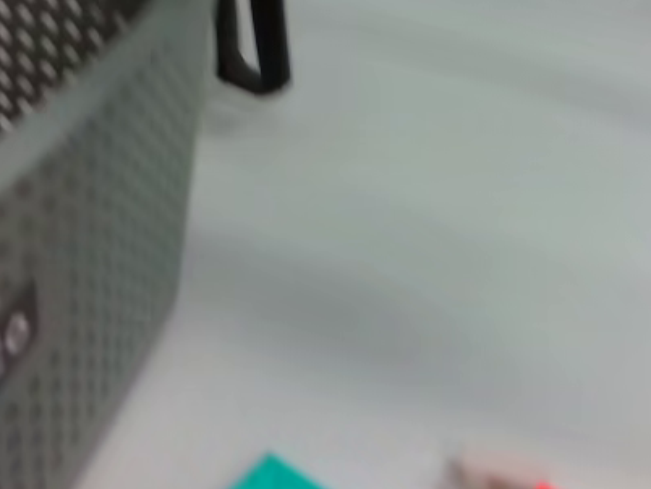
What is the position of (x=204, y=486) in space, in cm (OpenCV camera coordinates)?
(-4.0, 8.0, 33.2)

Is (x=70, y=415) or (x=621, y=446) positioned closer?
(x=70, y=415)

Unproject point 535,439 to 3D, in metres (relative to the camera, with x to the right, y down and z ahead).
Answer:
(0.078, 0.072, 0.369)

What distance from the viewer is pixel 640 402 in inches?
15.46

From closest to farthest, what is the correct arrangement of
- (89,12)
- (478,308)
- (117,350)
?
(117,350) → (89,12) → (478,308)

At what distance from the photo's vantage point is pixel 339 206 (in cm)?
47.5

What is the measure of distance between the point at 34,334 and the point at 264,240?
20.7 centimetres

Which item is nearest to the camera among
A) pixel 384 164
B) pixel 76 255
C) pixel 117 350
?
pixel 76 255

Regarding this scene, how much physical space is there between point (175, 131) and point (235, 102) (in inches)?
9.21

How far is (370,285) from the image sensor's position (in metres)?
0.43

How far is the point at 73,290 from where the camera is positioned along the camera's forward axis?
26.0cm

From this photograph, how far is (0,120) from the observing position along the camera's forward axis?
40.5cm

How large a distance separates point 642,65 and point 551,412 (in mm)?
354

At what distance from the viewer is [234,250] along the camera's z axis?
43.5cm

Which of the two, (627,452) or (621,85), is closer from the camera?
(627,452)

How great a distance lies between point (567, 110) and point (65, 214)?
16.27 inches

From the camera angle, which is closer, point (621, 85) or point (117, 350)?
point (117, 350)

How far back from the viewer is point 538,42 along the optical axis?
2.174 ft

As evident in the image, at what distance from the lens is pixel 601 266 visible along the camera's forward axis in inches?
18.28

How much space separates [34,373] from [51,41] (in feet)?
0.56

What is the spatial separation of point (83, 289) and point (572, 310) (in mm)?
241

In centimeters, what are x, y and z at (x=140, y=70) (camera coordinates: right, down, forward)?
(-4.9, -4.7, 26.3)

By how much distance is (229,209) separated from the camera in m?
0.46
